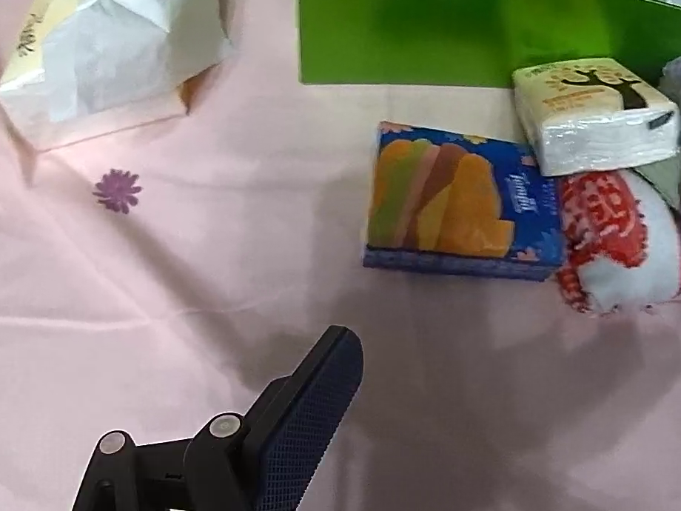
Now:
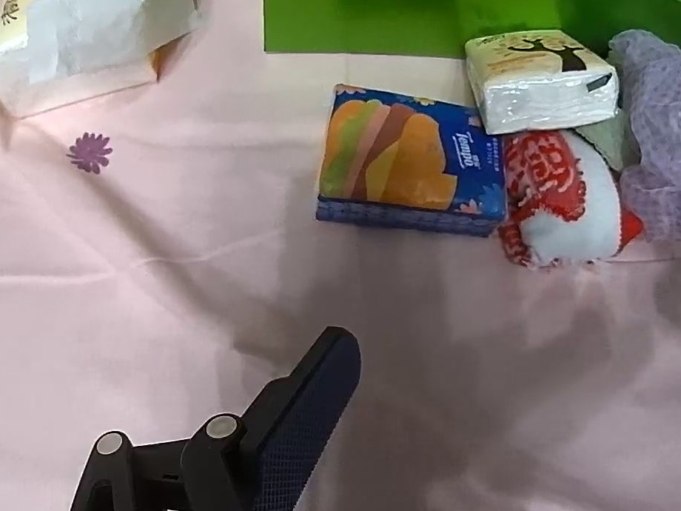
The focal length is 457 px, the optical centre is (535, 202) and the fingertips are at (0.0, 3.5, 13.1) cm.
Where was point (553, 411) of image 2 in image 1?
[594, 448]
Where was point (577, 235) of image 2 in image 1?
[638, 280]
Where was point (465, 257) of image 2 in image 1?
[519, 303]
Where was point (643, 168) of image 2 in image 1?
out of view
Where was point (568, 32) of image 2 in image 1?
[620, 61]
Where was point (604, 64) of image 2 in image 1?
[664, 99]
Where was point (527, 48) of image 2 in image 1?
[582, 81]
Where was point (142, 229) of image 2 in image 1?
[178, 276]
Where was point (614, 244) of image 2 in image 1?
[675, 287]
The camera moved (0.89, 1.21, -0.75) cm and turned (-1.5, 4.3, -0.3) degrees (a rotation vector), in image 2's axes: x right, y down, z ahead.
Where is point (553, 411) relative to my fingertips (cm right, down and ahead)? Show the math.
In image 1: (594, 448)
Lens distortion: too large to triangulate
Depth ~ 16.3 cm
Right of the camera ~ 0.7 cm
Down from the camera ~ 8.0 cm
From the fingertips = (right, down, depth) - fingertips = (0.7, 8.0, 16.3) - (0.0, 3.5, 13.1) = (0.7, 4.5, 3.2) cm
Between the fingers? no
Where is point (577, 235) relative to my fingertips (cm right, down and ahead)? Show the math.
In image 1: (638, 280)
Lens distortion: too large to triangulate
Depth ~ 17.2 cm
Right of the camera = (x - centre x) * depth / focal length = (577 - 535) * 17.2 / 457 = 1.6 cm
Down from the camera = (y - centre y) * depth / focal length = (235 - 202) * 17.2 / 457 = 1.2 cm
From the fingertips = (right, down, depth) - fingertips = (1.6, 1.2, 17.2) - (0.0, 3.5, 13.1) = (1.6, -2.3, 4.1) cm
Between the fingers? no
